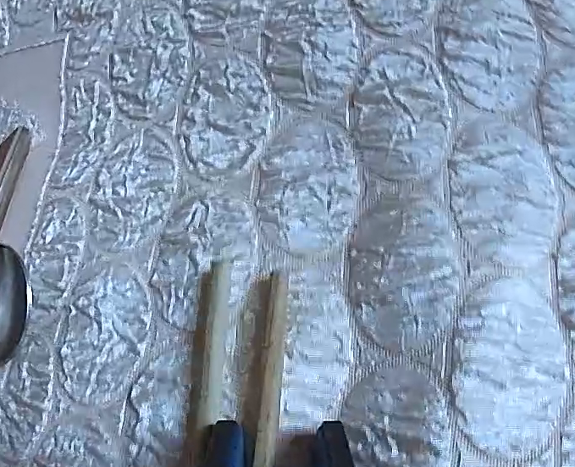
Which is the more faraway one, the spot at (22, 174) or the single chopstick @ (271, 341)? the spot at (22, 174)
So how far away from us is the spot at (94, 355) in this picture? roughly 5.5 in
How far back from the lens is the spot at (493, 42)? roughly 5.7 in
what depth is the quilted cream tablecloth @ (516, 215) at roughly 5.2 in
